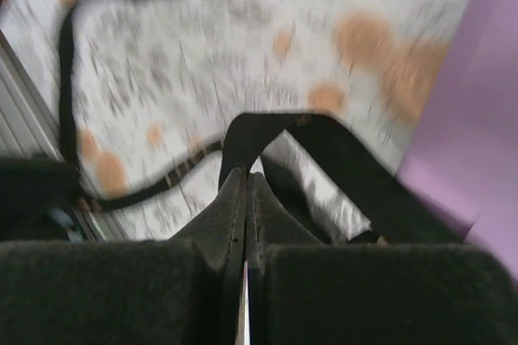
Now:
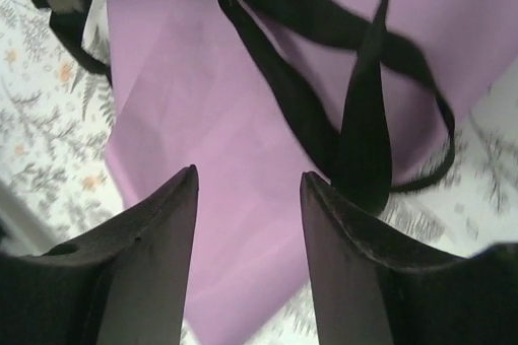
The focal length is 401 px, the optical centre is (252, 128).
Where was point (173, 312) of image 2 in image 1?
on the gripper
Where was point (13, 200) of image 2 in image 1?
hidden
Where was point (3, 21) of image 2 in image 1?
[190, 94]
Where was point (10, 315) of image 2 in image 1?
on the gripper
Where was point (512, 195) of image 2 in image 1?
out of view
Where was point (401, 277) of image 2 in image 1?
on the gripper
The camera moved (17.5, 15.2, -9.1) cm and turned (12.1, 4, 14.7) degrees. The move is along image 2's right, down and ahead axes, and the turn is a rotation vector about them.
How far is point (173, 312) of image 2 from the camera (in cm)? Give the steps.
In image 1: it moves with the camera, so can't triangulate
Depth by eye ≈ 10.5 cm
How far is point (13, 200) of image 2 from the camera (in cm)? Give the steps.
In image 1: hidden, so can't triangulate
Depth by eye ≈ 37.6 cm
